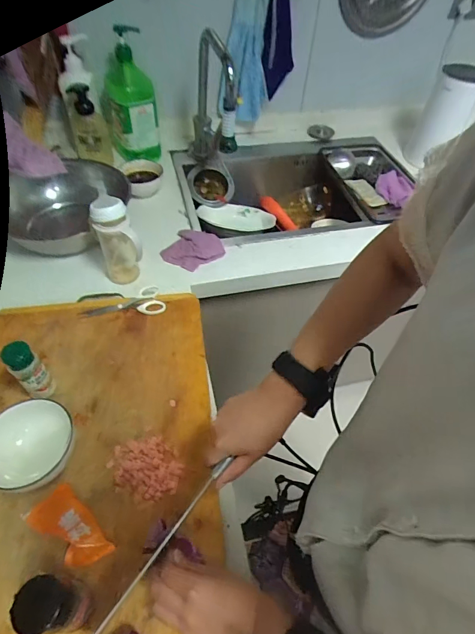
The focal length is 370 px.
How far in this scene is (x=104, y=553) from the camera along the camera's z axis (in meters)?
0.43

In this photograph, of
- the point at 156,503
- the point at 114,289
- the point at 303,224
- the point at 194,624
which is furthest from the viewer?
the point at 303,224

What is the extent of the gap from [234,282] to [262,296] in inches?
7.18

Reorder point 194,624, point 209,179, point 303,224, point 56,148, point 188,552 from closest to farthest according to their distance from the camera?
point 194,624, point 188,552, point 56,148, point 209,179, point 303,224

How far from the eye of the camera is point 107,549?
1.433ft

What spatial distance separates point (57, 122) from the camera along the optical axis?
910mm

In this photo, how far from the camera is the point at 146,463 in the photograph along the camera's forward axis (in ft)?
1.67

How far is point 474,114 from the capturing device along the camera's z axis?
978mm

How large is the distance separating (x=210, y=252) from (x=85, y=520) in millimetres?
529

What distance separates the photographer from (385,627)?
0.24 meters

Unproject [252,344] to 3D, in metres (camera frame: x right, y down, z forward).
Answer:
(0.044, 0.079, 1.082)

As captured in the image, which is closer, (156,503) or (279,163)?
(156,503)

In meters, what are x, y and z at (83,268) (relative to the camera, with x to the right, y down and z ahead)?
(-0.306, -0.096, 0.741)

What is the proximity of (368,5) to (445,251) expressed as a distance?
92.8 cm

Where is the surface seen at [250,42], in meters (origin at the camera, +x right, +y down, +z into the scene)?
(0.031, -0.630, 0.857)

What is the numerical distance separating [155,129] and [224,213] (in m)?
0.26

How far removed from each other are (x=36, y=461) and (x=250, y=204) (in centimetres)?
81.3

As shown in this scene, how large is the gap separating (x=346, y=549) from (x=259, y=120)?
100.5cm

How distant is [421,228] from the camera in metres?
0.32

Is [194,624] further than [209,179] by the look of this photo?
No

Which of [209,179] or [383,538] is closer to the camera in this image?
[383,538]

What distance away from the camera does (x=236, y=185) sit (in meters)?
1.02

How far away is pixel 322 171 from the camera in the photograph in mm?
1070
